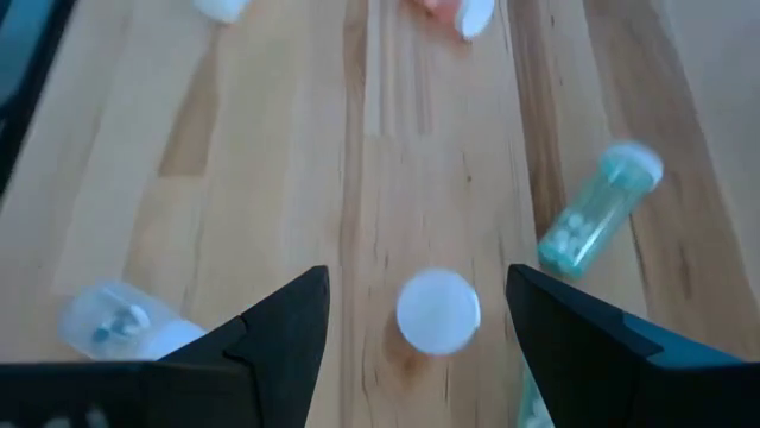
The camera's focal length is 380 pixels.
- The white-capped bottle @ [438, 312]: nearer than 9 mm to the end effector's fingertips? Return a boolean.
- false
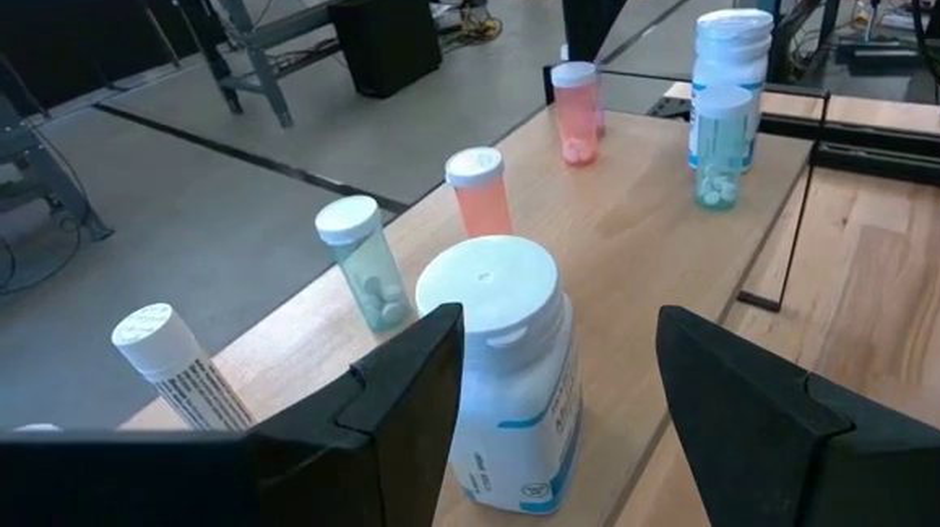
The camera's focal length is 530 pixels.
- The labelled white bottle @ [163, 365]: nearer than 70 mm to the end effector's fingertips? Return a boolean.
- false
